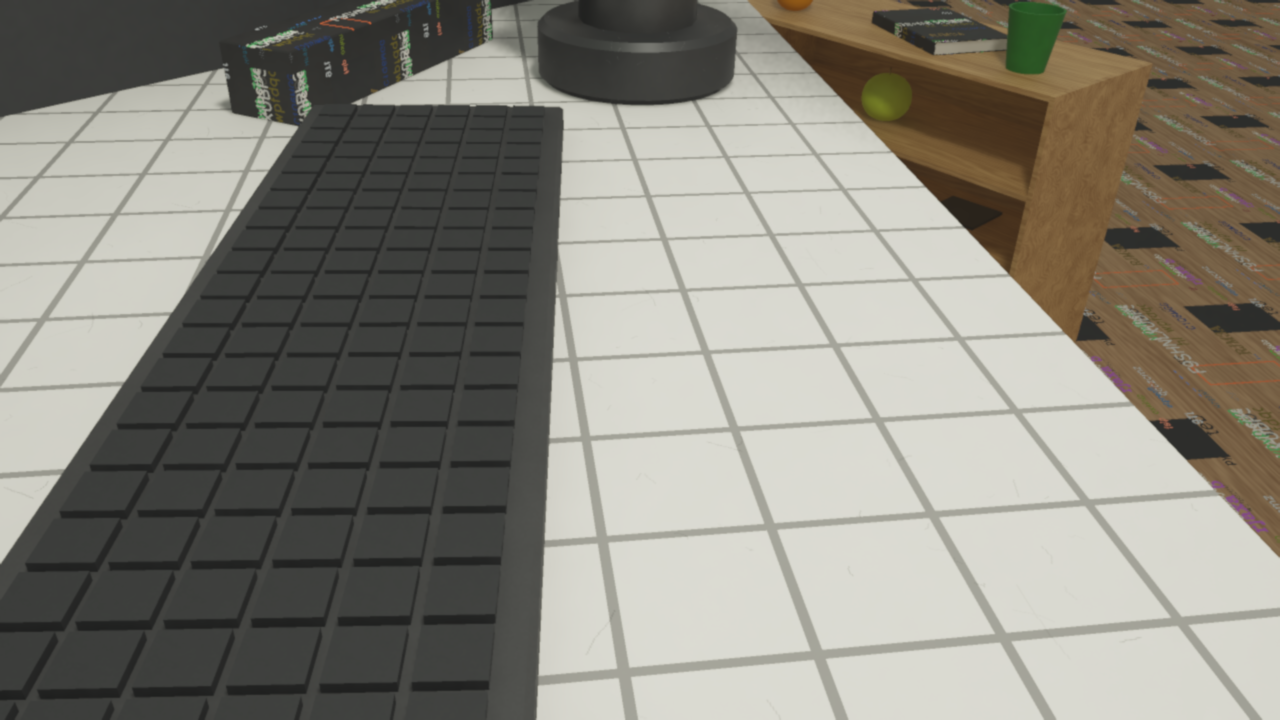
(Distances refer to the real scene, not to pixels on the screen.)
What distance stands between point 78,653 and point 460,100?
1.408ft

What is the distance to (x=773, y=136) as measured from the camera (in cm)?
55.9

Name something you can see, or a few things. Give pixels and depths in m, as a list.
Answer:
- box [345,53]: 0.574 m

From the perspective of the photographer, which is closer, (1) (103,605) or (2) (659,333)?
(1) (103,605)

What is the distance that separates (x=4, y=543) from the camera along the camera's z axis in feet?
0.91

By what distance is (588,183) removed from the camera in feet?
1.63

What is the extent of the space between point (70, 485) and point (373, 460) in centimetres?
7.8

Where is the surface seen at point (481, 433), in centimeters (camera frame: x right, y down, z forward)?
(-4.4, 2.1, 29.6)

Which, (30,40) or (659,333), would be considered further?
(30,40)

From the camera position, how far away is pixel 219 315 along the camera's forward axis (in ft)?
1.15

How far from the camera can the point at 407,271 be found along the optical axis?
380 mm

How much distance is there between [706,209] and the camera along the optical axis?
0.47 m

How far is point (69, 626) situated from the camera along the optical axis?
23.5 centimetres

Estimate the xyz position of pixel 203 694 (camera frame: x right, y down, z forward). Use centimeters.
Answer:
(-9.1, 6.9, 21.9)

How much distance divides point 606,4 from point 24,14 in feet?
1.00

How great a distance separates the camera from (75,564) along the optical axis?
0.25 meters

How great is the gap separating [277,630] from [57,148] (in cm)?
39.3

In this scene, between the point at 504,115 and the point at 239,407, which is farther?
the point at 504,115
